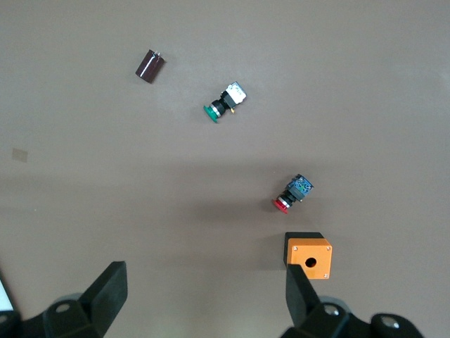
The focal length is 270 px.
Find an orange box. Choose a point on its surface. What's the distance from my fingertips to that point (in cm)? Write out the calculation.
Where the fingertips would meet: at (208, 269), depth ≈ 16.4 cm
Orange box: at (308, 250), depth ≈ 52.0 cm
Forward = object depth − fingertip depth = 52.0 − 16.4 = 35.6 cm
Right of the fingertips ≈ 16.7 cm
Down from the fingertips ≈ 9.4 cm
Straight-line distance = √(forward² + right² + down²) = √(35.6² + 16.7² + 9.4²) = 40.4 cm
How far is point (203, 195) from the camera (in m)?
0.560
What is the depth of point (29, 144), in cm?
53.7
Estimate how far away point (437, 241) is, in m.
0.582
